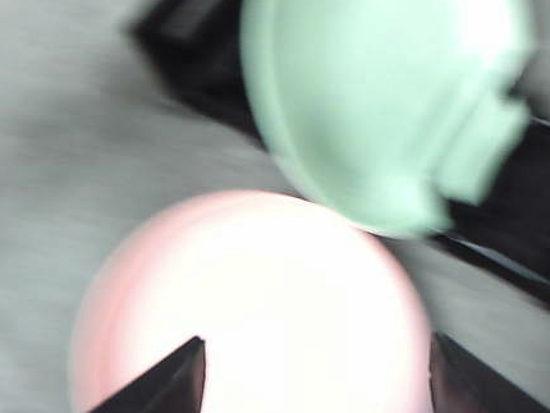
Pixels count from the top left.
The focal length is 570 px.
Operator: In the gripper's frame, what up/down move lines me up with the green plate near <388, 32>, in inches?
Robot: up 1.9
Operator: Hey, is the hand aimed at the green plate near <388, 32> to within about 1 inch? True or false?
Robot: False.
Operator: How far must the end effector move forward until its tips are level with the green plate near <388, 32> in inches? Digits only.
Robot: 10.5
